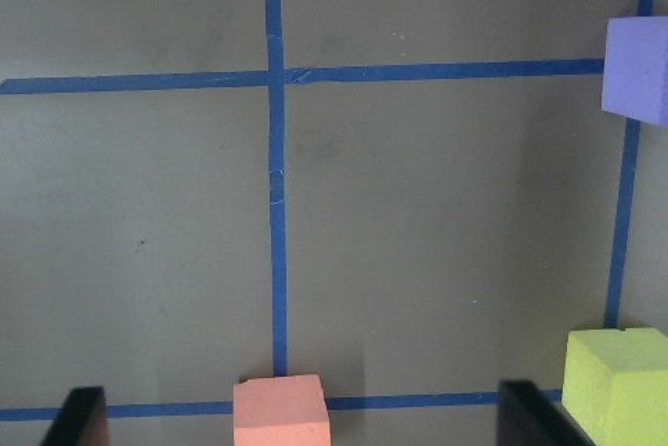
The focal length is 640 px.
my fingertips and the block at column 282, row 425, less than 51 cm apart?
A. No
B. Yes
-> B.
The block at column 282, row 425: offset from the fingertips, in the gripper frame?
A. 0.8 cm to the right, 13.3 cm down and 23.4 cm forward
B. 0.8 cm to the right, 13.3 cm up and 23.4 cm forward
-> A.
